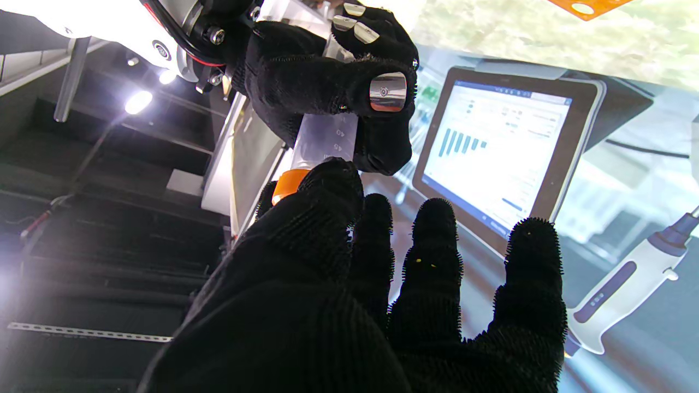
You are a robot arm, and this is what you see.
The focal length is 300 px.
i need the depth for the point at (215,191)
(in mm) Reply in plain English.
Seen from the camera, the point at (215,191) lies at a depth of 3284 millimeters.
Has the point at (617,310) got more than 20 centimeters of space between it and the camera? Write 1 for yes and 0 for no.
1
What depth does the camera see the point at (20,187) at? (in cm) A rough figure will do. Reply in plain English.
Along the camera's viewing axis, the point at (20,187) is 263 centimeters out.
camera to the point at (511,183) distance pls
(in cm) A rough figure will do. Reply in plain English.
Seen from the camera, the point at (511,183) lies at a depth of 63 centimeters.
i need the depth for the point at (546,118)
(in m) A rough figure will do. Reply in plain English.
From the lens, the point at (546,118) is about 0.62 meters away.
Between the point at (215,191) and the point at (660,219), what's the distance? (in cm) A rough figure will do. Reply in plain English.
Measured point to point, the point at (215,191) and the point at (660,219) are 343 centimeters apart.
